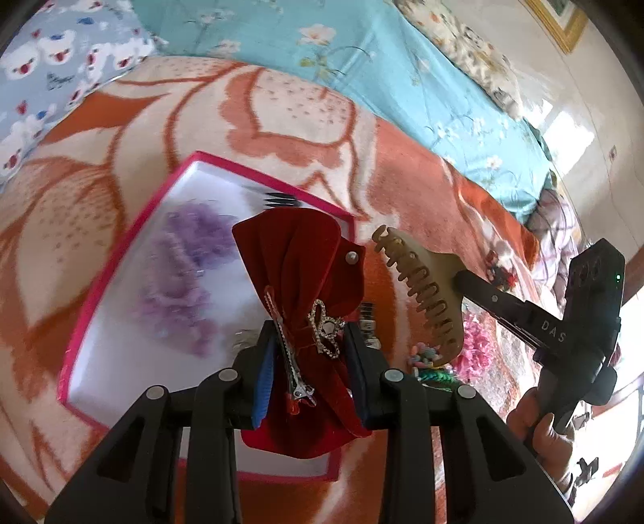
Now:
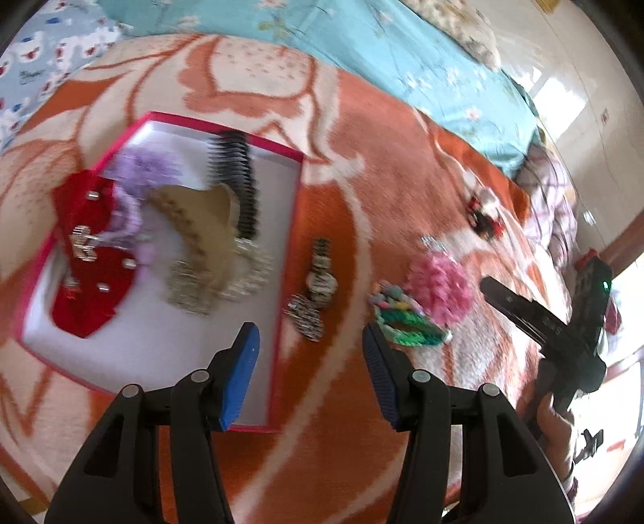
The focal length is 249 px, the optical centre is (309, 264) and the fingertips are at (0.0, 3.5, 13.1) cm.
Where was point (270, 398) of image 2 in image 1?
[329, 452]
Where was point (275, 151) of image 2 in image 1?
[321, 208]
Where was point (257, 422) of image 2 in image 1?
[320, 472]
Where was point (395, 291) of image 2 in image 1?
[429, 352]
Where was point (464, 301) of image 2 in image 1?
[484, 359]
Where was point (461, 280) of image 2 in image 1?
[483, 339]
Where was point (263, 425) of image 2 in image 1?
[323, 474]
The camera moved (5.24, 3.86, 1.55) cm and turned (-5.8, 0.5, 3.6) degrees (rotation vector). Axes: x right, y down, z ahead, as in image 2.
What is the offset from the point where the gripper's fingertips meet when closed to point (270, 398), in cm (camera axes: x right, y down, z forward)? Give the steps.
Match in image 1: (329, 452)
Lens distortion: too large to triangulate
Depth ≈ 15.1 cm
Right of the camera ≈ -2.7 cm
Down from the camera ≈ 9.2 cm
From the fingertips = (right, down, depth) − fingertips = (-2.7, 9.2, 15.1) − (0.0, 3.5, 13.1) = (-2.7, 5.7, 2.0) cm
Between the fingers? no
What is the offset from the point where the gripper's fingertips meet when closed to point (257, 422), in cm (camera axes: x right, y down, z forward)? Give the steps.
Match in image 1: (320, 472)
Lens distortion: too large to triangulate
Depth ≈ 14.5 cm
Right of the camera ≈ -3.6 cm
Down from the camera ≈ 11.0 cm
From the fingertips = (right, down, depth) − fingertips = (-3.6, 11.0, 14.5) − (0.0, 3.5, 13.1) = (-3.6, 7.5, 1.4) cm
Between the fingers? no
